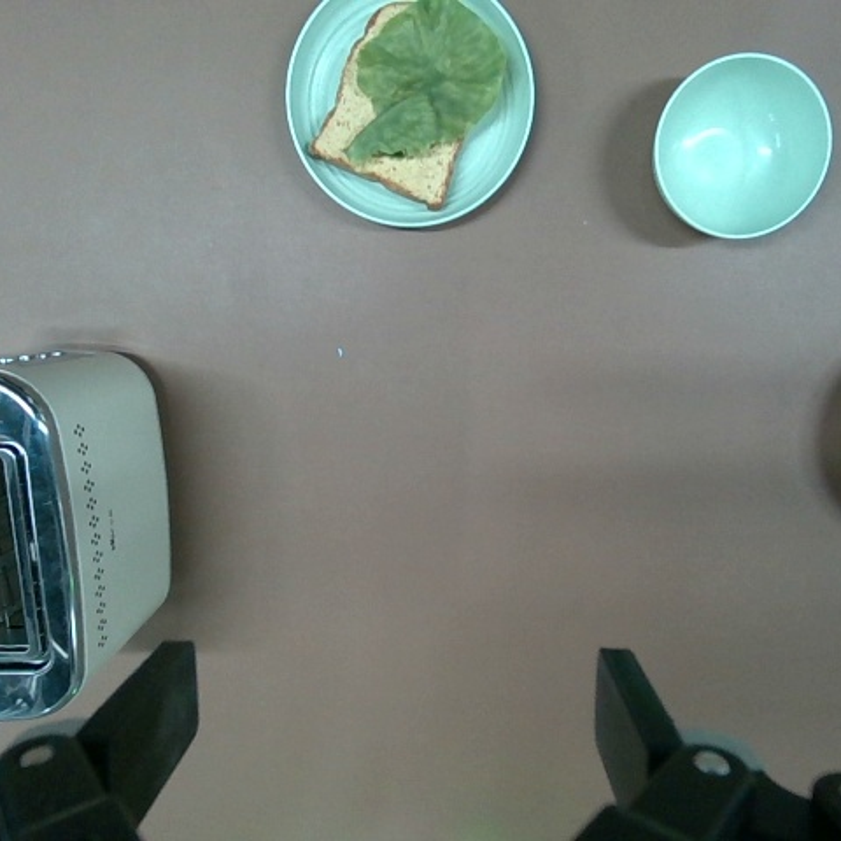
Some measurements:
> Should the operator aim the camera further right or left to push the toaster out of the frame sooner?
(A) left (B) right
B
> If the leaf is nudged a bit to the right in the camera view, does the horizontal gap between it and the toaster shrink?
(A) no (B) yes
A
